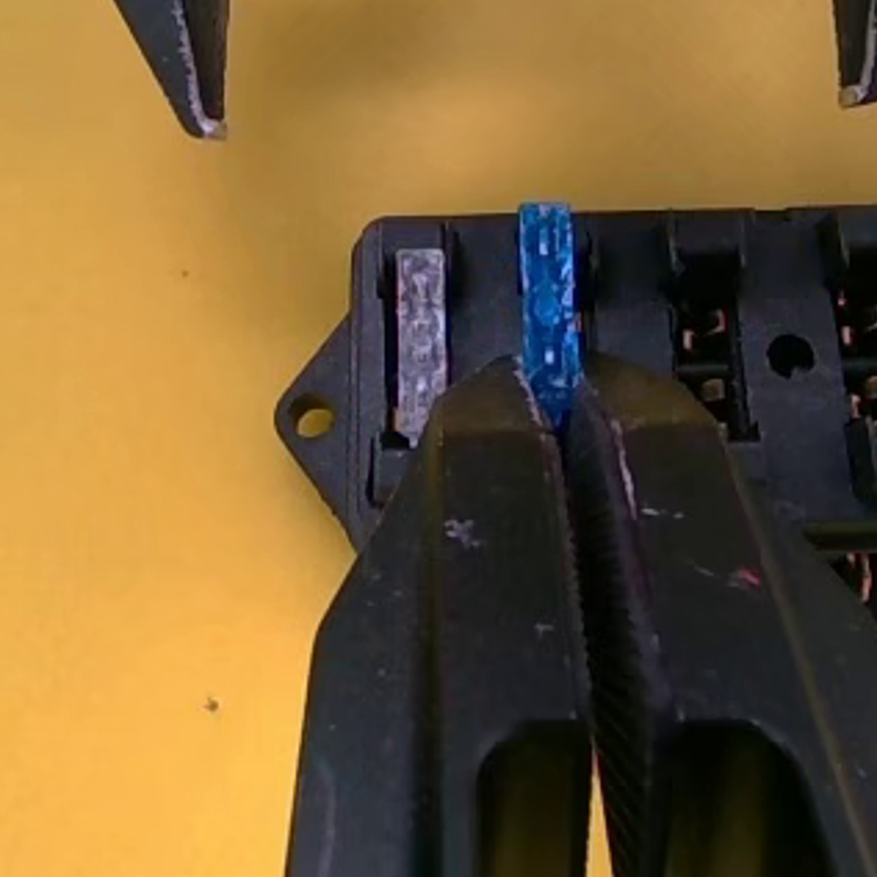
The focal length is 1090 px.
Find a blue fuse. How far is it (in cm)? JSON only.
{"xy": [546, 222], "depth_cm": 10.2}
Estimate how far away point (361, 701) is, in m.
0.060
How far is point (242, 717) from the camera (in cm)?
11.6
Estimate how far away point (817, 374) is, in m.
0.101
